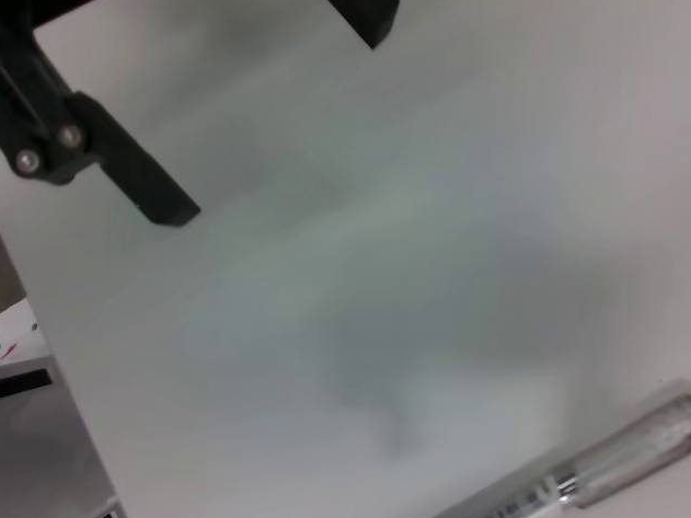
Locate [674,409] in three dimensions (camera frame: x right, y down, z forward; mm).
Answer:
(102, 47, 207)

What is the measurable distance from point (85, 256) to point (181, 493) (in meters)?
0.095

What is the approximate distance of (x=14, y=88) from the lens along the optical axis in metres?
0.143

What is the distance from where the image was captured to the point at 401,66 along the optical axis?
229mm

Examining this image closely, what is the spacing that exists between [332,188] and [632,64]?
0.106 meters

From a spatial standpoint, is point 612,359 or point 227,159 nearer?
point 612,359

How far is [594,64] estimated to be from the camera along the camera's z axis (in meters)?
0.216

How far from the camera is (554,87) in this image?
0.218 metres

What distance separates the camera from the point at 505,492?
8.68 inches

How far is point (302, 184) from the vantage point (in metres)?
0.236

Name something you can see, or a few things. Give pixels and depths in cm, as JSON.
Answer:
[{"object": "pen", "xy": [588, 479], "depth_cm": 21.5}]

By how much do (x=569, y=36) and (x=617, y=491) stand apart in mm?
148

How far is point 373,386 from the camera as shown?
0.230 meters

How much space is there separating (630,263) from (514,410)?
2.39 inches

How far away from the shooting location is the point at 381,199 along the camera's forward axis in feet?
0.754

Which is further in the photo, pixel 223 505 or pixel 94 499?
pixel 94 499

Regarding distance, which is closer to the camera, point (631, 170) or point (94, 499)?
point (631, 170)

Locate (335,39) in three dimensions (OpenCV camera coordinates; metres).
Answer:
(-0.003, -0.077, 0.234)
